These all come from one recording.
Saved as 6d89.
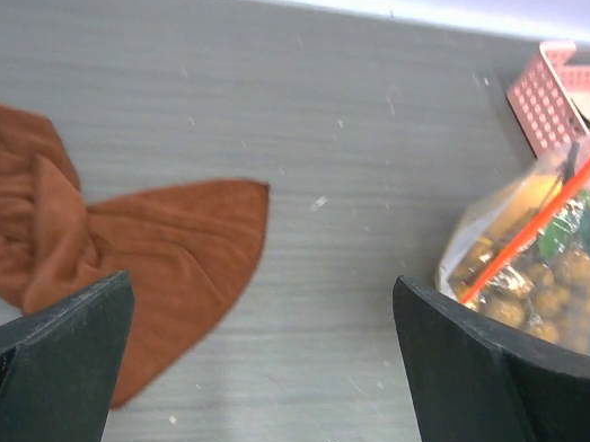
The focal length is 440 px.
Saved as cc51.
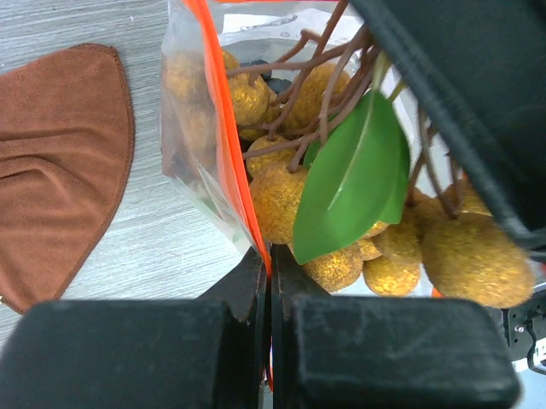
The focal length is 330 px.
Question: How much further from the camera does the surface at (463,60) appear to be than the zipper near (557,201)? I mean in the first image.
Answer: 35.1 centimeters

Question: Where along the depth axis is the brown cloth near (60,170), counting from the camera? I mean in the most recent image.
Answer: 30.3 centimeters

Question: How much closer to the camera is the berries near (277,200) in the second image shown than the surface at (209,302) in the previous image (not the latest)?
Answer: 30.1 centimeters

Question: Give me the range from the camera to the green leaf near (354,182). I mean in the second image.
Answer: 9.4 centimeters

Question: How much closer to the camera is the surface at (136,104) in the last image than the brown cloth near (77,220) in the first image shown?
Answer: 7.6 centimeters

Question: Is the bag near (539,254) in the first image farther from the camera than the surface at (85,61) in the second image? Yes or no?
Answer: yes

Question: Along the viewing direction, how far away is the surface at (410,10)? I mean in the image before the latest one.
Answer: 70.0 centimeters

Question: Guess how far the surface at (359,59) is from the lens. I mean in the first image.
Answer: 62.5 centimeters

